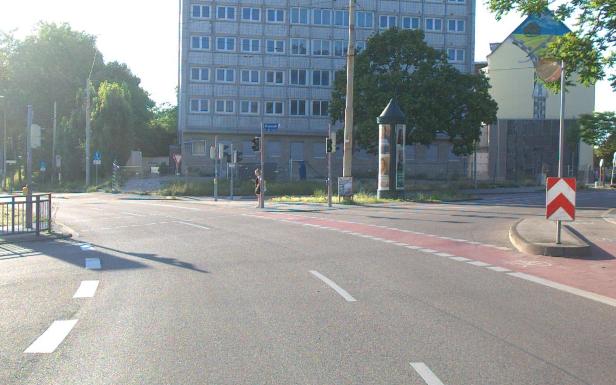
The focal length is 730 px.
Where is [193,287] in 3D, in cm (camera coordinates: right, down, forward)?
(-156, 123, 1002)

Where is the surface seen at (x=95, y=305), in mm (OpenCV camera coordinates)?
(-2542, 1289, 8758)

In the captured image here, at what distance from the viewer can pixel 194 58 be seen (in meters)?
66.2

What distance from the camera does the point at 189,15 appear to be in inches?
2600

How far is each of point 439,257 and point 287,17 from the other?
57158 millimetres

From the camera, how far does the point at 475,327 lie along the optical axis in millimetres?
7436

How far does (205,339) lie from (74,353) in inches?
47.4

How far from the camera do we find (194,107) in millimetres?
66580

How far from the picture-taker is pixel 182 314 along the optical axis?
26.8ft

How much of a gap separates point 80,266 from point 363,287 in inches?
205

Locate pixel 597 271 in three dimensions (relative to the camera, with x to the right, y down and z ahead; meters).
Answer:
(4.35, 1.13, 11.16)

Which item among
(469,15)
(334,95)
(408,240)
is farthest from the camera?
(469,15)

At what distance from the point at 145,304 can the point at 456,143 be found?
177 ft

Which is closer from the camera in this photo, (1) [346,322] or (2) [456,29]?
(1) [346,322]

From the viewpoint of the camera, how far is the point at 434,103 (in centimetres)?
5023

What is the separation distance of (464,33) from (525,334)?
6735 centimetres

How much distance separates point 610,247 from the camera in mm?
14077

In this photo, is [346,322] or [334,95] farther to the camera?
[334,95]

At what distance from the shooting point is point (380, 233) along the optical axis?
18118 millimetres

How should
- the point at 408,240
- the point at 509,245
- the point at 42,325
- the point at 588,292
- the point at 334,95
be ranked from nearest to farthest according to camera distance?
the point at 42,325 < the point at 588,292 < the point at 509,245 < the point at 408,240 < the point at 334,95

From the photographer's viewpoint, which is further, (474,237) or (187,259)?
(474,237)

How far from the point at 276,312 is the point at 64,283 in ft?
12.7

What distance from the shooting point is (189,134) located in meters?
66.4
